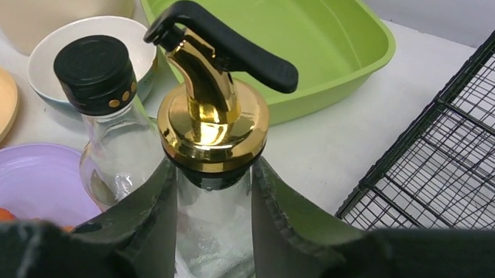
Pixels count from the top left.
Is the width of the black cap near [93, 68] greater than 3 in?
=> No.
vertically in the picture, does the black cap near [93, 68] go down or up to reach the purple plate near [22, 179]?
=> Down.
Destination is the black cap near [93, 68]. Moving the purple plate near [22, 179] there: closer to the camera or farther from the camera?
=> Closer.
